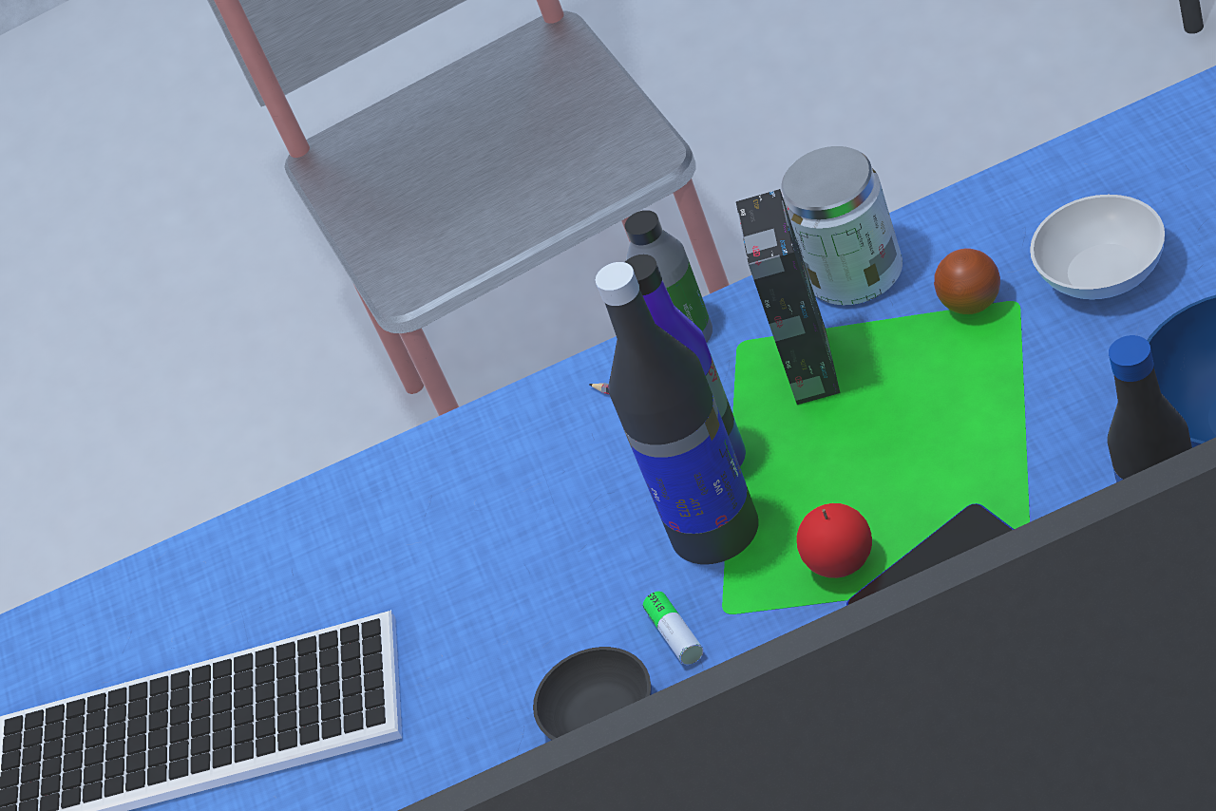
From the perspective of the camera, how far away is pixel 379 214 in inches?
135.16

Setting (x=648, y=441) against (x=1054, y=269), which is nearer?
(x=648, y=441)

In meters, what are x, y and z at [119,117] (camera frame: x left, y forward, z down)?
(0.813, 4.541, -0.479)

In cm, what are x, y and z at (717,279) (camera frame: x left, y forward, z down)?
(-13.9, 346.2, -16.0)

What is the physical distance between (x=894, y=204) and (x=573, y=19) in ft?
1.870

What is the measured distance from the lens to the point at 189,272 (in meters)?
4.209

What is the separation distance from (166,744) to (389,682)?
7.67 inches

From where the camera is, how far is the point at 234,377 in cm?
401.2

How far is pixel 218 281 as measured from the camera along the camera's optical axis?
4174 millimetres

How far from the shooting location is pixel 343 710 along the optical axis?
7.322 ft

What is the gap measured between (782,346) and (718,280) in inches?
46.31

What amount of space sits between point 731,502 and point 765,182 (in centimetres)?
180.9

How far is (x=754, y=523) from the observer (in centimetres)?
225.4

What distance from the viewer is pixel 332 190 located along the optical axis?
3.492 m

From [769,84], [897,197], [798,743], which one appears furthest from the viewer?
[769,84]

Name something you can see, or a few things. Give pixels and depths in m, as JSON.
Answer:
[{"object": "jar", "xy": [842, 225], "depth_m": 2.334}, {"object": "battery", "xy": [673, 628], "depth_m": 2.187}]

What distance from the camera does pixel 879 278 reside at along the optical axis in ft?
7.832
